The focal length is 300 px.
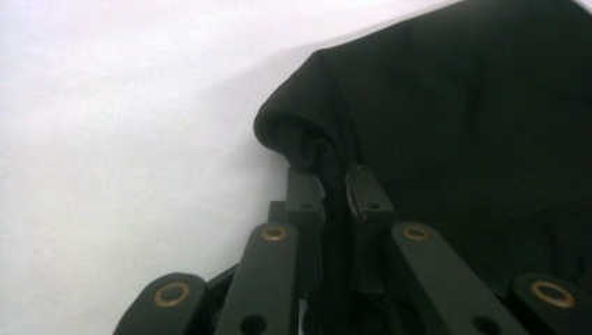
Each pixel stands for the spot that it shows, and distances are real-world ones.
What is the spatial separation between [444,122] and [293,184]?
0.085 metres

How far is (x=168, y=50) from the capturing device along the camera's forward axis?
0.121m

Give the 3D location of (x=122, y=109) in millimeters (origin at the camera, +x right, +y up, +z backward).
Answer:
(-66, 22, -114)

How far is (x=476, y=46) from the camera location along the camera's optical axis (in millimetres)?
156

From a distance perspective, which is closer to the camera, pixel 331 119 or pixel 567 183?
pixel 331 119

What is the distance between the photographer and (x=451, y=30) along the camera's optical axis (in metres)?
0.152

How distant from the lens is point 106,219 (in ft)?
0.351

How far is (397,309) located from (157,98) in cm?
10.9

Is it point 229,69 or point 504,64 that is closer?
point 229,69

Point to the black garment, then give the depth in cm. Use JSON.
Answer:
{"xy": [447, 119], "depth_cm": 13.7}

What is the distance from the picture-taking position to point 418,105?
0.134 metres

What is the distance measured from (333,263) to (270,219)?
23 mm

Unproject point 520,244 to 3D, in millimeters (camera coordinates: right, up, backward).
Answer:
(101, -35, -135)

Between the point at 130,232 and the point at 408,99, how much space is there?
123 mm

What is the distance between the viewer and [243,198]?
119 mm

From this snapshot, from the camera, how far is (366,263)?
8.0 cm

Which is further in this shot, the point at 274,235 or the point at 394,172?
the point at 394,172

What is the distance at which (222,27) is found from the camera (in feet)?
0.419
